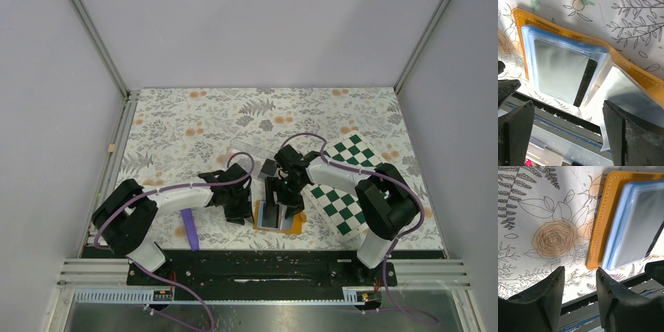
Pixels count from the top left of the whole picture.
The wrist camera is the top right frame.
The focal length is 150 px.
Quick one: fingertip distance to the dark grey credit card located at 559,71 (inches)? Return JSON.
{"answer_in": 1.3}
